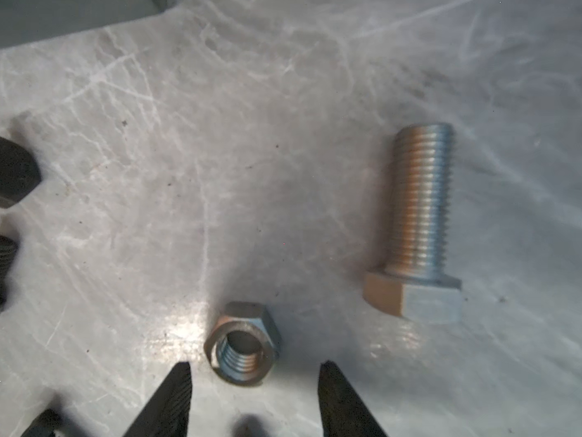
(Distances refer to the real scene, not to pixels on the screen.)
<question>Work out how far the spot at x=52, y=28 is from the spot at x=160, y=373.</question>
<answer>125 mm.</answer>
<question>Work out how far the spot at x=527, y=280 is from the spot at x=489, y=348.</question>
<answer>24 mm.</answer>
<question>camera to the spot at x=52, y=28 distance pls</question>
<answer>84 mm.</answer>
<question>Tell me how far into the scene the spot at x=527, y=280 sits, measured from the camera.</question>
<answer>99 mm.</answer>
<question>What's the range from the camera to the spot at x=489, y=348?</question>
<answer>103 mm.</answer>
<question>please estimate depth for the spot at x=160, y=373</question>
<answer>107 mm.</answer>
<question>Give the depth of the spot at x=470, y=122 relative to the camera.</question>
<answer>92 mm.</answer>
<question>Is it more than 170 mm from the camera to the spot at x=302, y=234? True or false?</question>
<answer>False.</answer>
